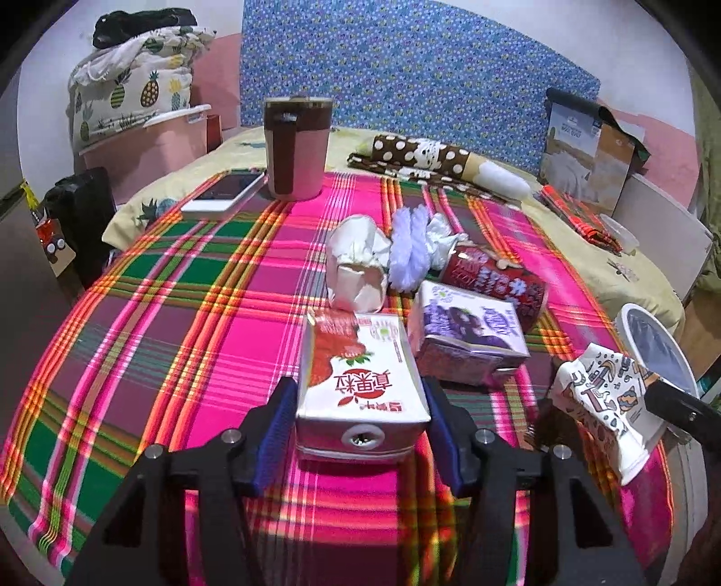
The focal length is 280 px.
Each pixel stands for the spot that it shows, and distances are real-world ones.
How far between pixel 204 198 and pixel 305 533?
361 mm

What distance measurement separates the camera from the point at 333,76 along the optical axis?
3.173 feet

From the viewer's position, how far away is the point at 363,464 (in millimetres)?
124

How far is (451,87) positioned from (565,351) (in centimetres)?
137.0

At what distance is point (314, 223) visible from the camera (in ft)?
0.963

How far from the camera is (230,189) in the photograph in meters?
0.317

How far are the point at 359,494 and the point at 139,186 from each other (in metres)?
1.104

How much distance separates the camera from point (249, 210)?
0.993ft

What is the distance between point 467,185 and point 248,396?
0.741m

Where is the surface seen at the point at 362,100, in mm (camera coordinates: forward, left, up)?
(1055, -30, 1007)

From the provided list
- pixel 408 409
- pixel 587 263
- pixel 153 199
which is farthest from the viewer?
pixel 587 263

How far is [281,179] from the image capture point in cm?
27.5

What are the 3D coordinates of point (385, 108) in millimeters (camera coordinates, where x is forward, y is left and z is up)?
(1077, -140, 976)

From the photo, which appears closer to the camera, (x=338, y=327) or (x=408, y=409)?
(x=408, y=409)

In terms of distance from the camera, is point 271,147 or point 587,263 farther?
point 587,263

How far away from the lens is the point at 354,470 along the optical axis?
12.2 centimetres

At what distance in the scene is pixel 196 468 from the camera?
0.060 meters

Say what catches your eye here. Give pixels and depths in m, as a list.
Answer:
- dotted brown roll (418, 153): 0.643 m
- phone (225, 192): 0.312 m
- pink-and-brown tumbler (295, 149): 0.257 m
- pink plaid cloth (180, 315): 0.176 m
- red-and-white strawberry milk carton (355, 360): 0.121 m
- red can (495, 280): 0.183 m
